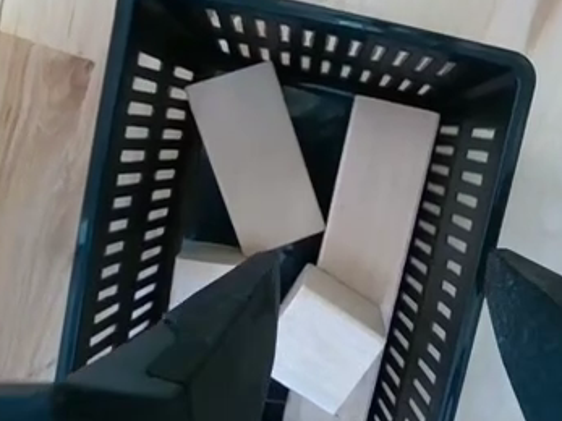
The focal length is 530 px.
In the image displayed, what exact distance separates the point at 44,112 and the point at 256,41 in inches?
3.42

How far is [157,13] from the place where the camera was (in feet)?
0.478

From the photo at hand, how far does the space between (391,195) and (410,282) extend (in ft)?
0.107

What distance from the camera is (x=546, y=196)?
193 mm

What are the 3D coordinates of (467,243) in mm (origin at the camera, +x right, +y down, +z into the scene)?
(55, 10, 151)

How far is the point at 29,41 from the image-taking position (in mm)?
194

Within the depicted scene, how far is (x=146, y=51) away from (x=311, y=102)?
6.3 cm

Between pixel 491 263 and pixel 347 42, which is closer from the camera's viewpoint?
pixel 491 263

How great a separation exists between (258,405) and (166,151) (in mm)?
107

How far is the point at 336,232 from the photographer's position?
18.2cm

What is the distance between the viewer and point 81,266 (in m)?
0.149

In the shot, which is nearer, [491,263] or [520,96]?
[491,263]

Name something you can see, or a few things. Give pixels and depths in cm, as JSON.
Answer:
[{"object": "black tray", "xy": [485, 133], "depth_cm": 14.9}]

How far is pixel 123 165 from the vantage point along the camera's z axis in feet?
0.503

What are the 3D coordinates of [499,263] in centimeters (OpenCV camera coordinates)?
(4.2, 1.0, 9.7)

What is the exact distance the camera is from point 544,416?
8.1cm

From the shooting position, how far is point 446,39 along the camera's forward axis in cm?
13.4

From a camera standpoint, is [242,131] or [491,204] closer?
[491,204]
